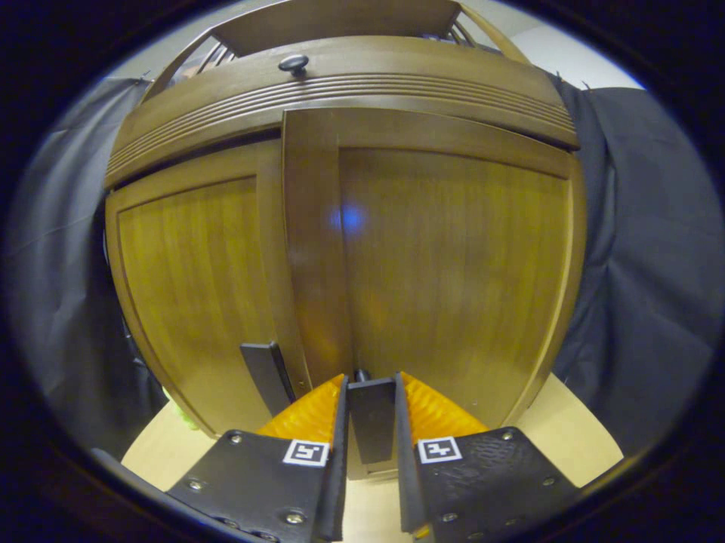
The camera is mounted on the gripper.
Estimate the camera's range to the point at (224, 156). No need to be exact. Reply in plain English. Answer: The point at (224, 156) lies at roughly 108 mm from the camera.
Say how far the point at (297, 213) is from the point at (332, 424). No need to be exact. Reply in plain English. Answer: Taking depth into account, the point at (297, 213) and the point at (332, 424) are 112 mm apart.
Say which is nearer to the lens: the point at (297, 213) or the point at (332, 424). Reply in plain English. Answer: Between the point at (297, 213) and the point at (332, 424), the lens is nearest to the point at (332, 424).
Quick one: the point at (444, 445) or the point at (228, 208), which is farther out from the camera? Reply in plain English. Answer: Between the point at (444, 445) and the point at (228, 208), the one that lies farther from the camera is the point at (228, 208).
Determine the distance from the point at (444, 445) to the point at (298, 200). No need to be exact. Reply in plain English. Answer: The 3D distance between the point at (444, 445) and the point at (298, 200) comes to 132 mm.
please estimate depth for the point at (298, 200)
No need to be exact. Reply in plain English. Answer: The z-distance from the camera to the point at (298, 200) is 111 mm.
Estimate depth: the point at (249, 188). No need to be exact. Reply in plain English. Answer: From where the picture was taken, the point at (249, 188) is about 117 mm away.
